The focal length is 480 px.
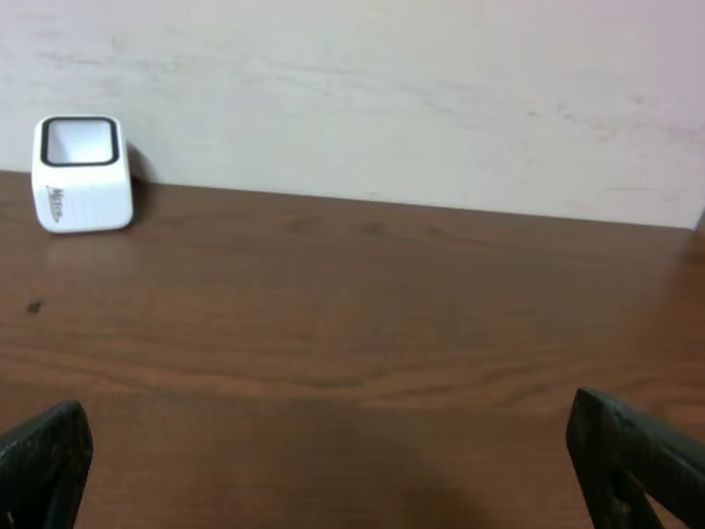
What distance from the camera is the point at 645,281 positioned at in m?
0.521

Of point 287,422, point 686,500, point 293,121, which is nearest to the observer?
point 686,500

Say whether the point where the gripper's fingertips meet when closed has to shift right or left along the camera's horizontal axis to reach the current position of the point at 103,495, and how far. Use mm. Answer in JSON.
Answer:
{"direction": "left", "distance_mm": 122}

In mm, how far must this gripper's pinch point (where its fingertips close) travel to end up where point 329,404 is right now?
226

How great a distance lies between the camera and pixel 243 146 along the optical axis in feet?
1.849

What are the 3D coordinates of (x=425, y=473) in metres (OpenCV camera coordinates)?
(0.042, 0.121, 0.278)

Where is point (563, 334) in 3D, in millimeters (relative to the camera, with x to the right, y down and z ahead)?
(179, 59, 418)

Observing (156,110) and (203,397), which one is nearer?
(203,397)

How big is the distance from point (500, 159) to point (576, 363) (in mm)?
293

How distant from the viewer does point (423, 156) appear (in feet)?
1.920

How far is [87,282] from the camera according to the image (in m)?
0.390

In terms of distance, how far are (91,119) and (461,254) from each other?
1.379ft

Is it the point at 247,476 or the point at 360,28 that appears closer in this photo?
the point at 247,476

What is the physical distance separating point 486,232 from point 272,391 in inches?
14.04

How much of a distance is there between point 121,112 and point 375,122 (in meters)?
0.296

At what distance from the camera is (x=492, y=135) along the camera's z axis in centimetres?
57.8

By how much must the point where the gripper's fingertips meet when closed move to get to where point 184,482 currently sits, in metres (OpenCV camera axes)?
(-0.084, 0.083, 0.156)

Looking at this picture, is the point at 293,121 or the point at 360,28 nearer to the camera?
the point at 360,28

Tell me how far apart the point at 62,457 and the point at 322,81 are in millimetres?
510

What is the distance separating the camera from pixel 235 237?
1.603 feet

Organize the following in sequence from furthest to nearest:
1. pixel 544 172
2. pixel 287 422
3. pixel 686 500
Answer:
1. pixel 544 172
2. pixel 287 422
3. pixel 686 500

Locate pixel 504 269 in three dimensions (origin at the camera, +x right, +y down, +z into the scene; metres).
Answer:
(0.156, 0.005, 0.503)

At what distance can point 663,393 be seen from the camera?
37.0 cm

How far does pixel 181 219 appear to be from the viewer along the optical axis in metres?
0.508

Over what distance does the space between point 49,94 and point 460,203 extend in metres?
0.508

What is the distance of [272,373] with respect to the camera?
12.97 inches

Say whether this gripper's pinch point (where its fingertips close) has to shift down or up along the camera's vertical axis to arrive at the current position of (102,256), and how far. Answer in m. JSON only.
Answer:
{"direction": "up", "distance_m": 0.042}
